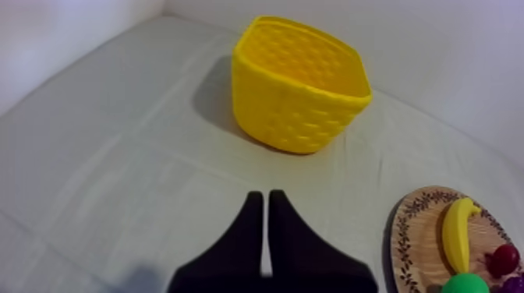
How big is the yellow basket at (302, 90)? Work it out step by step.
Actual size ≈ 17.3 cm
Edge pixels: (233, 59), (354, 115)
Size in pixels = √((354 - 233)² + (115 - 59)²) = 133 px
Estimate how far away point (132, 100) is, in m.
0.432
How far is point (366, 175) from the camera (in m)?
0.450
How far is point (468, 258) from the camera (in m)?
0.325
